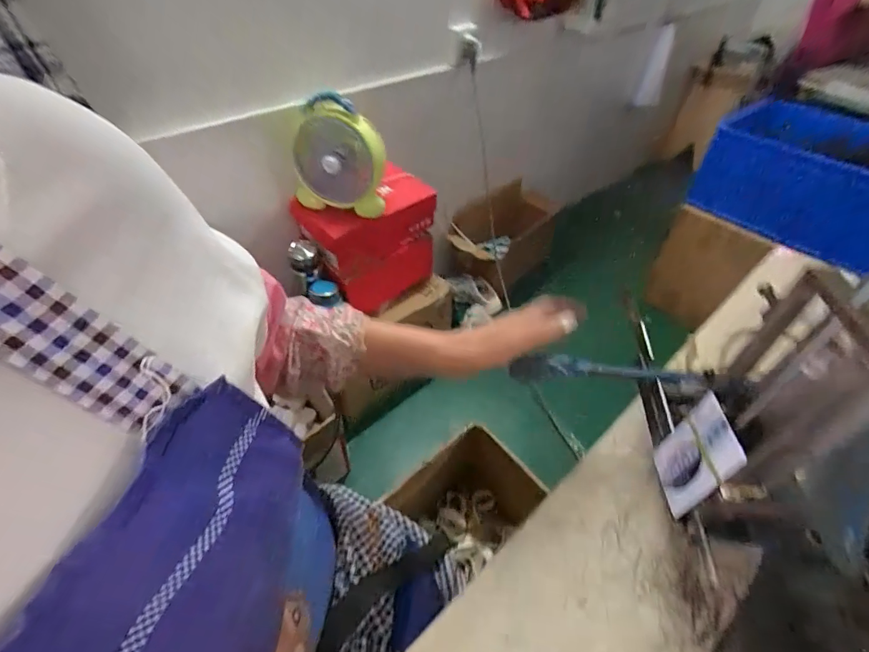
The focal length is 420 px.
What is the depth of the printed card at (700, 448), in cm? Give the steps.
Edges: (711, 392), (676, 519)
Real size ~ 9.7 cm
Size in pixels = sqrt((711 - 676)**2 + (519 - 392)**2) = 132 px
Distance = focal length * real size / size in pixels = 420 * 9.7 / 132 = 30.9 cm
